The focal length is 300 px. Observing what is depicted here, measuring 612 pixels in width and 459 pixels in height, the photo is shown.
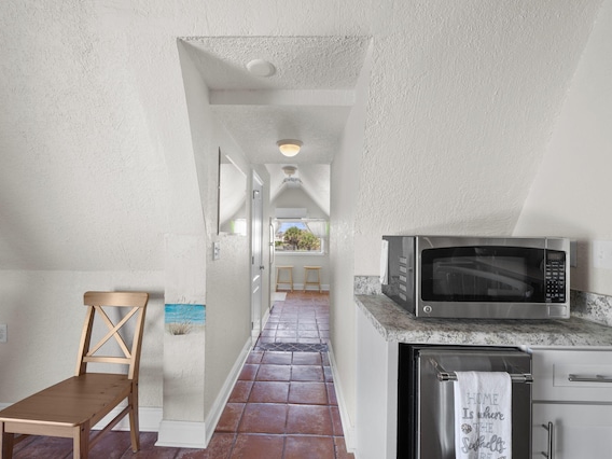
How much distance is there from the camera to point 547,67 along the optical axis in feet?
4.46

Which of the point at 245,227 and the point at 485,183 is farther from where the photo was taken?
the point at 245,227

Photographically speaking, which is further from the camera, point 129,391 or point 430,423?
point 129,391

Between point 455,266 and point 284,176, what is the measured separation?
500cm

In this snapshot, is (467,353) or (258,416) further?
(258,416)

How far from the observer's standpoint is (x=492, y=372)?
1031 millimetres

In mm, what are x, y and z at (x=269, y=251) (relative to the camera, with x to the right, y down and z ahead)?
(-588, 351, 4839)

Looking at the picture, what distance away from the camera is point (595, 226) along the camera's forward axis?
1317mm

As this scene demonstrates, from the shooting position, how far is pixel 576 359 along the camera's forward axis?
110 centimetres

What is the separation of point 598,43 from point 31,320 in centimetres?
343

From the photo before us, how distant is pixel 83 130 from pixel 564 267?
2.30m

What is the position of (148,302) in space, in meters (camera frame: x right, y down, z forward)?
(-1.03, 0.47, 1.94)

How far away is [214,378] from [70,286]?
3.86 ft

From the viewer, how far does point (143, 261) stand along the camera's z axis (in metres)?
1.96

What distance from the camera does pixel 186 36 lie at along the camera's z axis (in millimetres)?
1286

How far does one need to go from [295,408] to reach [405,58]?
2248mm

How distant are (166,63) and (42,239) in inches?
56.3

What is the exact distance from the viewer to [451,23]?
124cm

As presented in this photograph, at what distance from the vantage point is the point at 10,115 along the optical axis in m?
1.47

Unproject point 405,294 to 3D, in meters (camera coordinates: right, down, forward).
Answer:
(0.43, 0.28, 1.35)

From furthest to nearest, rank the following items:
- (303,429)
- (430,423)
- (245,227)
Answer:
(245,227) → (303,429) → (430,423)

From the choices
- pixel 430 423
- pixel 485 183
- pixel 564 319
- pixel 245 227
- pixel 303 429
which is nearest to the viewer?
pixel 430 423

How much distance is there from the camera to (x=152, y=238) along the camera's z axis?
187 centimetres
